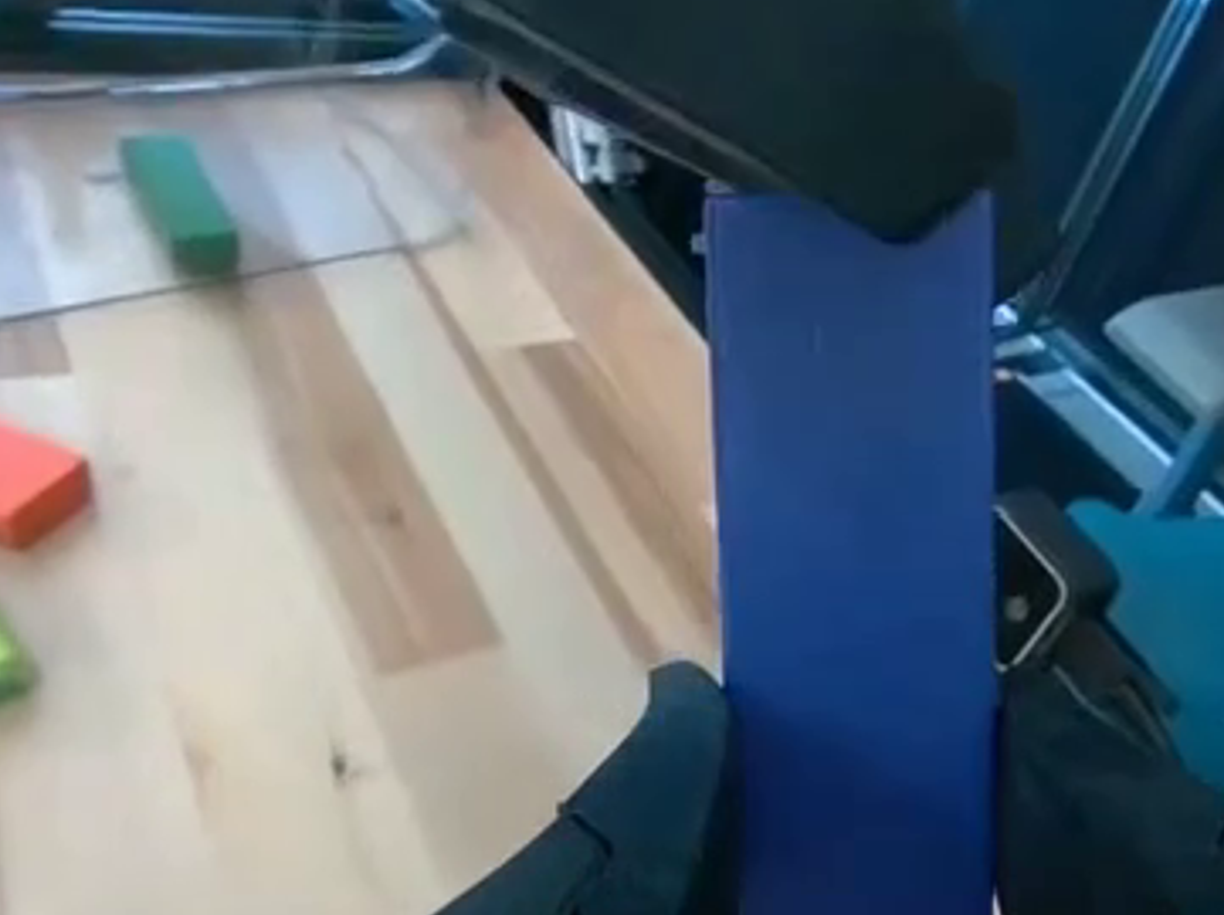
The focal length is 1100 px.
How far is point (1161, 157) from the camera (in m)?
1.983
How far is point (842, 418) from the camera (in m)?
0.091
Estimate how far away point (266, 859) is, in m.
0.263
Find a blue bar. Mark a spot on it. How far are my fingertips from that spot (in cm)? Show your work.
Where the fingertips would meet: pixel (858, 730), depth: about 11.0 cm
Blue bar: pixel (849, 313), depth: about 9.0 cm
Ahead = object depth - fingertip depth = 9.0 - 11.0 = -2.0 cm
Right of the fingertips: about -0.3 cm
Down from the fingertips: about -3.7 cm
Distance = sqrt(ahead^2 + right^2 + down^2) = sqrt((-2.0)^2 + (-0.3)^2 + (-3.7)^2) = 4.2 cm
